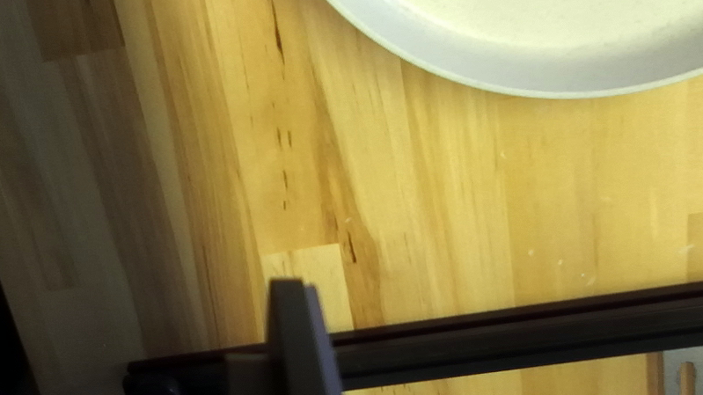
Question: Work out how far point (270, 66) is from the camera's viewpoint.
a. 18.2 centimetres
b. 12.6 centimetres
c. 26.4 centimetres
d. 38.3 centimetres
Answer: d

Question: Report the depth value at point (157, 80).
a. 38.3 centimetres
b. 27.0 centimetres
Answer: a

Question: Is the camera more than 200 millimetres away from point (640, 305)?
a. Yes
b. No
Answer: a

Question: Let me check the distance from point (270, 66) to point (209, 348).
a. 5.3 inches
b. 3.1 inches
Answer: a

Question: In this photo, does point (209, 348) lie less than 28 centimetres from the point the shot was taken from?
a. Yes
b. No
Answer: b

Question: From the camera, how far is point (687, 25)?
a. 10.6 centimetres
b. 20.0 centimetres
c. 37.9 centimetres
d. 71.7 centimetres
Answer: c

